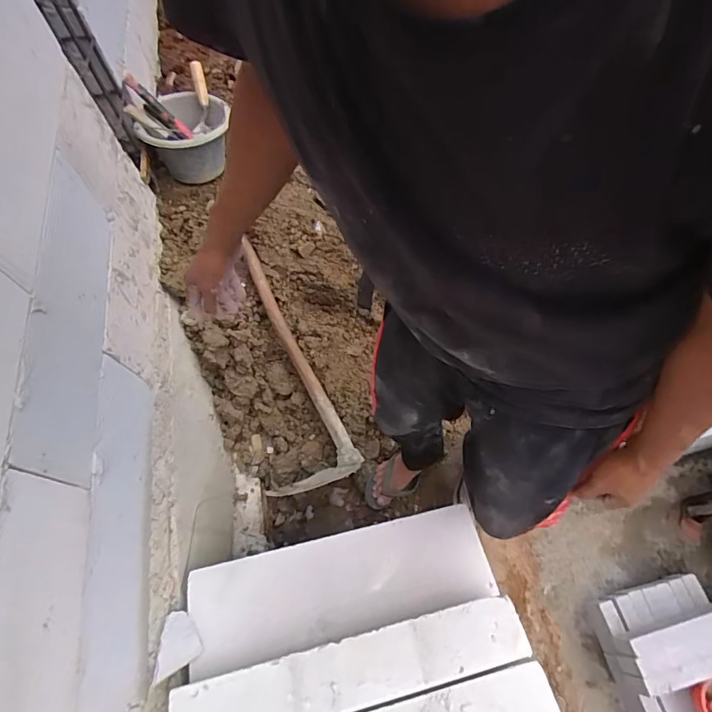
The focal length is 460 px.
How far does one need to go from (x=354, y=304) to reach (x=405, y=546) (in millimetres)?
662

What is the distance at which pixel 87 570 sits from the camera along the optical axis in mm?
674

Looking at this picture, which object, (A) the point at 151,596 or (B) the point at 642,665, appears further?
(B) the point at 642,665

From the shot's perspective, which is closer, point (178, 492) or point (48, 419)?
point (48, 419)

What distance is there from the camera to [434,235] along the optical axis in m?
0.259

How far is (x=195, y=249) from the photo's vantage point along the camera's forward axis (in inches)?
47.73

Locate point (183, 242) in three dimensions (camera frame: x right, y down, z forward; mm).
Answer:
(-466, -306, 1233)

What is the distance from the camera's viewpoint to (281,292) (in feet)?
4.085

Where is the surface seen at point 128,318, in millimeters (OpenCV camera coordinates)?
(-485, -80, 972)

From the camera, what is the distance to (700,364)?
1.245 feet

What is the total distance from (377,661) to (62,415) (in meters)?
0.629

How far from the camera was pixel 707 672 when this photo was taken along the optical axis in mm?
1898

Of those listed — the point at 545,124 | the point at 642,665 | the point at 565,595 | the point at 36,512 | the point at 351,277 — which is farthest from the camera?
the point at 565,595

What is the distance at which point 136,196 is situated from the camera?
3.700 ft

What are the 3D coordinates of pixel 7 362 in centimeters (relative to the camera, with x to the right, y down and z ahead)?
(-45.7, 0.8, 60.0)

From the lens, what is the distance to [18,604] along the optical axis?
549 mm

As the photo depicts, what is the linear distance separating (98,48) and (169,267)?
20.25 inches

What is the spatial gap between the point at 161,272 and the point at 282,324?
0.335 m

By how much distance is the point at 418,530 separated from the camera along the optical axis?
0.951 meters

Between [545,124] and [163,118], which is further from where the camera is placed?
[163,118]

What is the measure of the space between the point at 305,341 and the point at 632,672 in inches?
82.88

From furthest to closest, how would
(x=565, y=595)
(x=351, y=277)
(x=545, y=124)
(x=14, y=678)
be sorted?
(x=565, y=595), (x=351, y=277), (x=14, y=678), (x=545, y=124)

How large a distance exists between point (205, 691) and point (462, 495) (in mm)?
702
